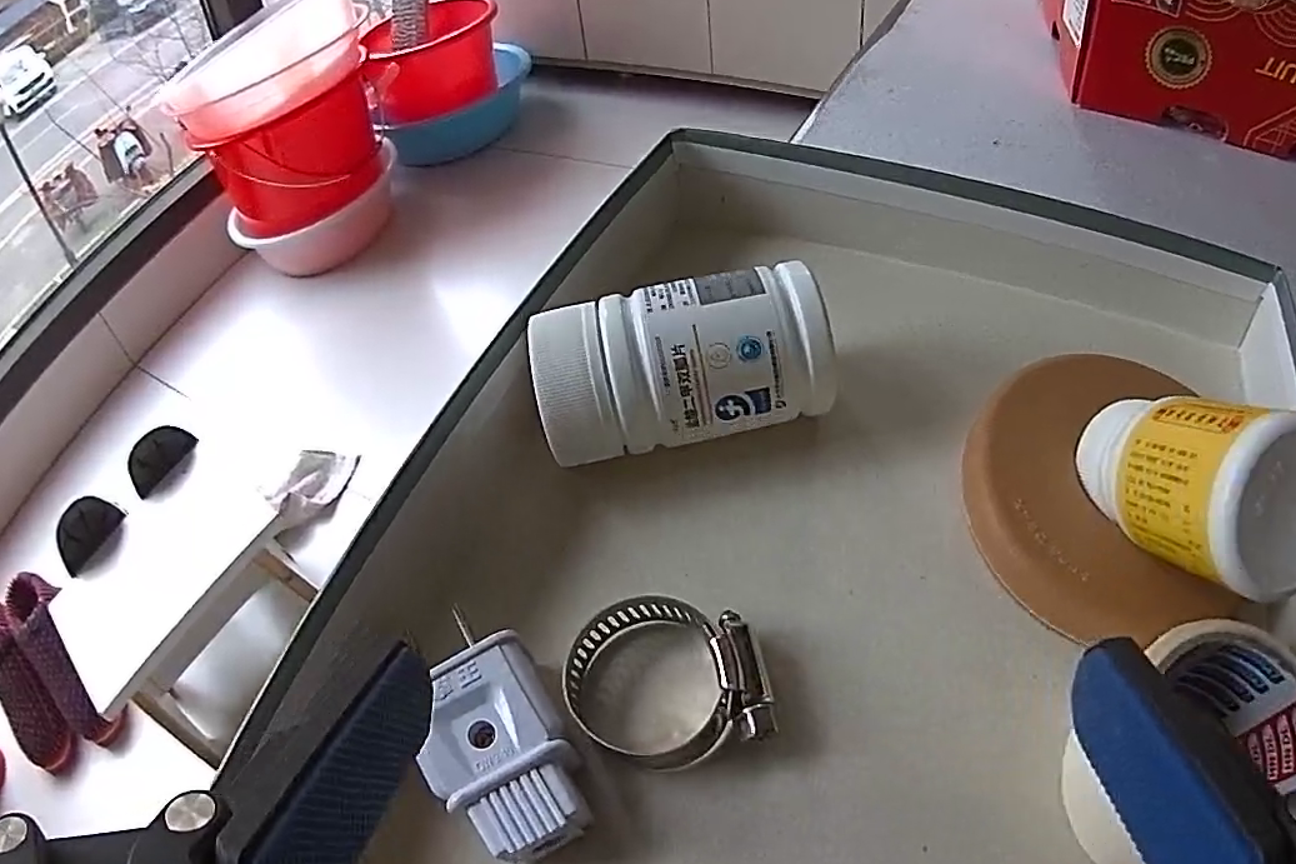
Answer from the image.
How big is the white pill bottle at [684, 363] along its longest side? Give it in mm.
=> 69
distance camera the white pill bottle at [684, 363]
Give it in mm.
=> 169
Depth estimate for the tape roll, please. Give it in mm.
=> 130
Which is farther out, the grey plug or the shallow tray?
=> shallow tray
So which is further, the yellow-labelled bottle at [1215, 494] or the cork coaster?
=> cork coaster
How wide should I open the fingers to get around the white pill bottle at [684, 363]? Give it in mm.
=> 37
